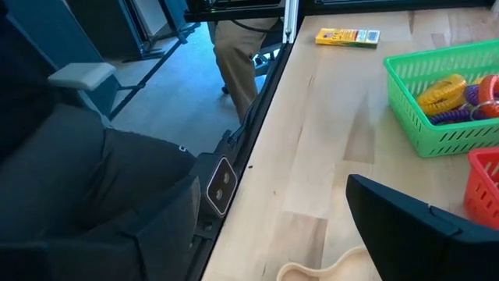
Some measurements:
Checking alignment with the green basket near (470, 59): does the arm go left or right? The green basket near (470, 59)? right.
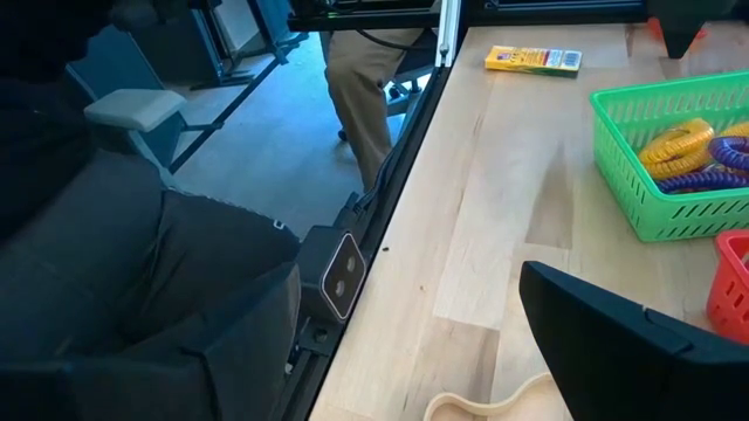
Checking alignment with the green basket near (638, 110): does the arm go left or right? The green basket near (638, 110)? right.
